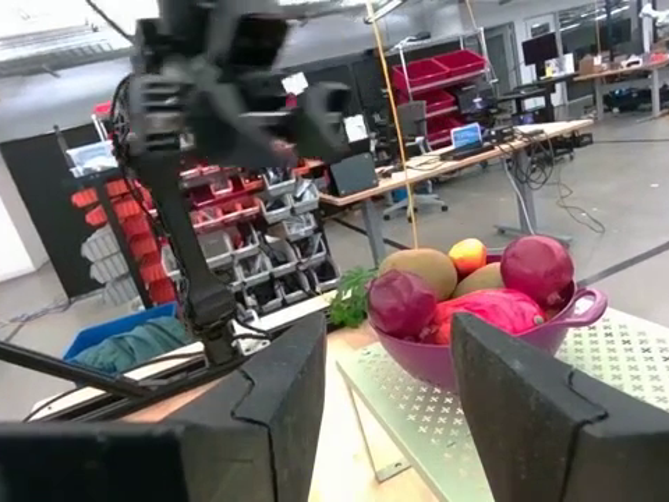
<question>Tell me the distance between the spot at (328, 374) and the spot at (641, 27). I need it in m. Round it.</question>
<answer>About 6.5 m.</answer>
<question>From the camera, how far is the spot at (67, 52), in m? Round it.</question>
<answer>About 4.6 m.</answer>
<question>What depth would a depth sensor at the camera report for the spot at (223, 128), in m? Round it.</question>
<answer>About 0.3 m.</answer>
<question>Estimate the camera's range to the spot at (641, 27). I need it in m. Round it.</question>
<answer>About 5.2 m.</answer>
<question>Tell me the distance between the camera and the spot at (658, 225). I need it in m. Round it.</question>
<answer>About 2.9 m.</answer>
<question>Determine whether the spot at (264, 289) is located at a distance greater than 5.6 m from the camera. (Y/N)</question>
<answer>N.</answer>
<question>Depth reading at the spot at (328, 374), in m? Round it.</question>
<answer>About 0.7 m.</answer>
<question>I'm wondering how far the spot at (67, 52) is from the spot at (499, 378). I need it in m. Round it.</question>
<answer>About 5.7 m.</answer>
